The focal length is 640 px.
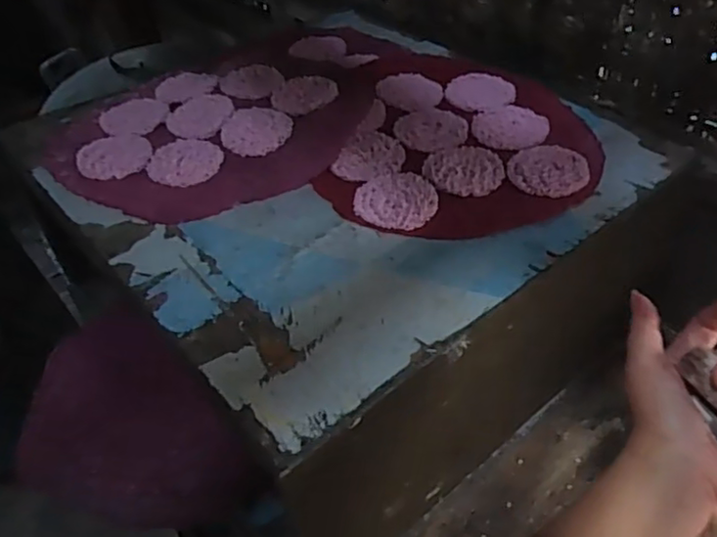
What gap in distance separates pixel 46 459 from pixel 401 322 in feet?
1.52

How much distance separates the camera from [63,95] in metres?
1.16

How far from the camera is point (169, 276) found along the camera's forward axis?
573 millimetres

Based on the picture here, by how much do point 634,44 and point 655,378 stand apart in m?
0.65

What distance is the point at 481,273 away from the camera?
0.55 metres

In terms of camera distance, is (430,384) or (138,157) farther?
(138,157)

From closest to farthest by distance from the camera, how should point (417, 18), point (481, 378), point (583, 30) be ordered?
point (481, 378) → point (583, 30) → point (417, 18)

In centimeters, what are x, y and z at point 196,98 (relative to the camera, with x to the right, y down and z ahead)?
(-19.3, -20.4, 78.2)

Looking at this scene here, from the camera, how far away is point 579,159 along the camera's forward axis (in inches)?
25.17

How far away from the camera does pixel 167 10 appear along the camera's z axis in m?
1.61

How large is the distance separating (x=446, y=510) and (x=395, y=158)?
0.36 m

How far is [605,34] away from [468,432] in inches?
23.84

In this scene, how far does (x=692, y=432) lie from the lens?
34.7 centimetres

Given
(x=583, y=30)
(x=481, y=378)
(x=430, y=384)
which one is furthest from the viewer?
(x=583, y=30)

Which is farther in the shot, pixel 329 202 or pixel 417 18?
pixel 417 18

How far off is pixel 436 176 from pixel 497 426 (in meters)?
0.26

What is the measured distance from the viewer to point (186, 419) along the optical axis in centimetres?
70.0

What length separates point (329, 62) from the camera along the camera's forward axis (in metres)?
0.86

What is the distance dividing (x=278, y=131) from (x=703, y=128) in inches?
22.22

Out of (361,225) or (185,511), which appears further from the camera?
(185,511)

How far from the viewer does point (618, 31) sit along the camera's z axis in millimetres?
860

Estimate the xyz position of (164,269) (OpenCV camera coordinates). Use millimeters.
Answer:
(-170, 1, 578)

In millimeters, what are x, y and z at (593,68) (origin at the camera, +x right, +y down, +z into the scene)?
(346, -293, 920)
